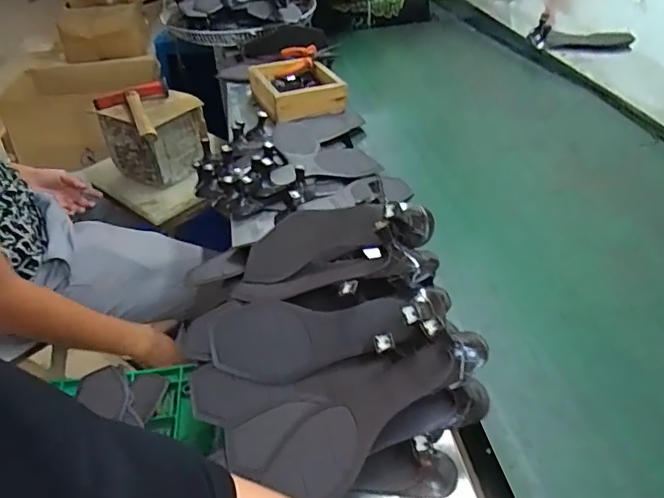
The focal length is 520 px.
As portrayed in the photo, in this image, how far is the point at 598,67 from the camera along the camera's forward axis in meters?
1.157

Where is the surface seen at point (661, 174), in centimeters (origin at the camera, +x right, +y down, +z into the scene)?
(54.6, -12.4, 89.4)

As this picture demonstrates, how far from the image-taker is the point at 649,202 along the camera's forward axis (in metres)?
0.836

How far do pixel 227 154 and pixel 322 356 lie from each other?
468mm

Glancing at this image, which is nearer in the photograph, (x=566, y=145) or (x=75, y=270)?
(x=75, y=270)

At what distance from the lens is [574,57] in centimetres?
120.5

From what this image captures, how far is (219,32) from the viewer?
1316mm

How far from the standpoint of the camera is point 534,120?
3.384 feet

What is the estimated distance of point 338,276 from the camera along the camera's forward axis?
1.712ft

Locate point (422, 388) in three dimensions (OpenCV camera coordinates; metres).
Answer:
(0.074, 0.115, 0.434)

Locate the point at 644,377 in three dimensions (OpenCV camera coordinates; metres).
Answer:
(0.317, 0.131, 0.550)

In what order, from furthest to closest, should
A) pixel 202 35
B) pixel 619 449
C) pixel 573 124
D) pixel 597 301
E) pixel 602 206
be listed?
pixel 202 35
pixel 573 124
pixel 602 206
pixel 597 301
pixel 619 449

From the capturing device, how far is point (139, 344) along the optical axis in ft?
2.825

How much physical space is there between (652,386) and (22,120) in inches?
71.68

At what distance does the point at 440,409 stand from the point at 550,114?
31.35 inches

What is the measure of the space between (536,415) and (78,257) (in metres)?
0.735

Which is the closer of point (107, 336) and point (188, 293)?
point (107, 336)

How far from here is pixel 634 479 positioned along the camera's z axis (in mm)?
472

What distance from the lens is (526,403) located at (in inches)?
20.79

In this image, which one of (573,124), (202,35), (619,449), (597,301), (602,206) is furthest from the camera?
(202,35)

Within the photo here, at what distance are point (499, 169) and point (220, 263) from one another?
520 mm

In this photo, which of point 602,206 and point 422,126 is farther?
point 422,126

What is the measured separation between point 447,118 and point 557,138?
0.666 ft
